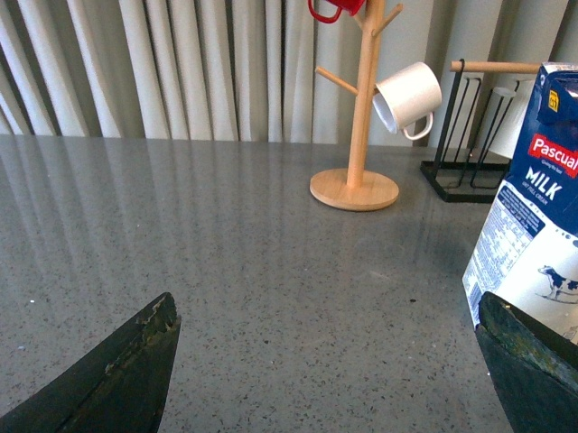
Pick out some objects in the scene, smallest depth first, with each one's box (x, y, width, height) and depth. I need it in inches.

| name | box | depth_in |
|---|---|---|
| blue milk carton | [462, 63, 116, 280] | 10.0 |
| white mug | [373, 62, 69, 78] | 17.3 |
| white mug | [489, 79, 46, 81] | 18.6 |
| wooden mug tree | [310, 0, 93, 211] | 20.2 |
| black dish rack | [420, 60, 120, 143] | 24.0 |
| white curtain | [0, 0, 578, 145] | 26.0 |

